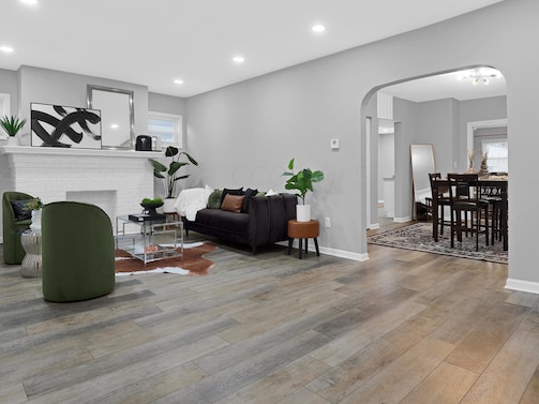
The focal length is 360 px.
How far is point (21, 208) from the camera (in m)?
4.26
